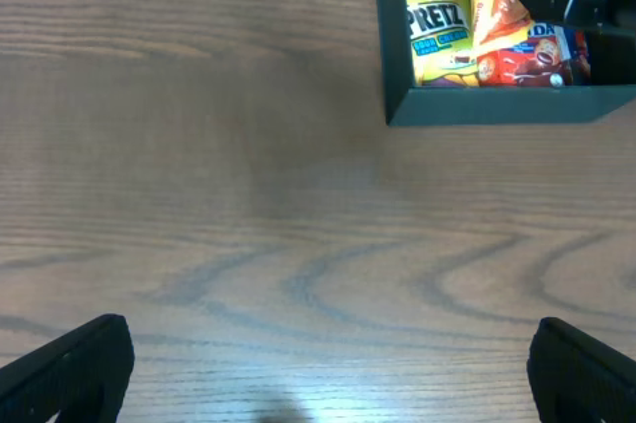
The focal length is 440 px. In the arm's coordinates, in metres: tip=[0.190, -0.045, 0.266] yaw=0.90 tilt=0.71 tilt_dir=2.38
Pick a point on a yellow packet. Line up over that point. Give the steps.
Yellow packet: pixel (501, 15)
Spot straight below the gripper: (297, 306)
Error right in the image ~ 0.163 m
Error up in the image ~ 0.238 m
Image right, in the arm's axes = (cos(yaw), sin(yaw)) = (cos(0.90), sin(0.90)) = (0.622, 0.783)
Image up, in the arm's axes = (-sin(yaw), cos(yaw)) = (-0.783, 0.622)
Move = error right * image right + error up * image up = 0.163 * (0.622, 0.783) + 0.238 * (-0.783, 0.622) = (-0.085, 0.276) m
Goal = tip + move = (0.190, -0.045) + (-0.085, 0.276) = (0.105, 0.231) m
Length of the move = sqrt((-0.085)**2 + 0.276**2) = 0.289 m
Lined up before moving (within 0.02 m)? 0.289 >= 0.02, so no
